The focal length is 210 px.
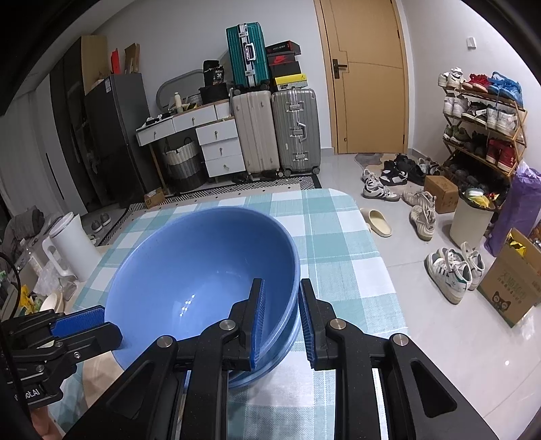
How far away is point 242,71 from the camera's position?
4.427 ft

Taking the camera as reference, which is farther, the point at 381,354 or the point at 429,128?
the point at 429,128

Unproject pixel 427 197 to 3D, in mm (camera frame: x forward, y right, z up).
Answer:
(1147, 1012, 252)

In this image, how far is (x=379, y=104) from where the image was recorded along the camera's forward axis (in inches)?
73.86

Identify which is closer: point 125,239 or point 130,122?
point 125,239

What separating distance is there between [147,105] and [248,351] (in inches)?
111.72

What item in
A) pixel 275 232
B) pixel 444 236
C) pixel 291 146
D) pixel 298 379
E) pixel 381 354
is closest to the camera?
pixel 381 354

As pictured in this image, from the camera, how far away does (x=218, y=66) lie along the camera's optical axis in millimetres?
1343

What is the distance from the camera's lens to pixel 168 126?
156.0 cm

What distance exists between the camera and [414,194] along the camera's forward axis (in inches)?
50.94

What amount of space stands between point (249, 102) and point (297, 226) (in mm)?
1529

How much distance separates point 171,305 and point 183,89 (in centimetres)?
242.7

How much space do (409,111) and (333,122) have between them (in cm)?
103.2

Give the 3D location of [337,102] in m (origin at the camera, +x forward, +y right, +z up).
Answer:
(1.914, 0.643, 1.467)

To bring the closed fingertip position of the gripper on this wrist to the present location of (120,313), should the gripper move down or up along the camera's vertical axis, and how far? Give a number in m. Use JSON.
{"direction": "down", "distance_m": 0.040}

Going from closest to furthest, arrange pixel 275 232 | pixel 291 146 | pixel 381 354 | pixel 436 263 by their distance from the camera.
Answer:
pixel 381 354 < pixel 275 232 < pixel 436 263 < pixel 291 146

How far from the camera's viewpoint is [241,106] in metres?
1.511

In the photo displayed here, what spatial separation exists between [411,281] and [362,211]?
54.2 centimetres

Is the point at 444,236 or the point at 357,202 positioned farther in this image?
the point at 357,202

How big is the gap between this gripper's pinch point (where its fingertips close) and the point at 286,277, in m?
0.027

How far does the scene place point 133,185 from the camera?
189.3 centimetres

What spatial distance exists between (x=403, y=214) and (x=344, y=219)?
40.53 inches

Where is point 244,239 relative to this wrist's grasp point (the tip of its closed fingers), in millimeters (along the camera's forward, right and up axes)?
(77, -37, 31)

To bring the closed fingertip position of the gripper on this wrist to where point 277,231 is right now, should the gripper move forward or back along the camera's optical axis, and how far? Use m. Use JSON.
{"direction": "forward", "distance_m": 0.039}

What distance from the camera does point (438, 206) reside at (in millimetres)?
1163

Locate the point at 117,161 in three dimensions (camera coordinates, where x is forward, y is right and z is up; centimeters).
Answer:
(170.1, -185.2, 81.6)

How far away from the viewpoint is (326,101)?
6.293 ft
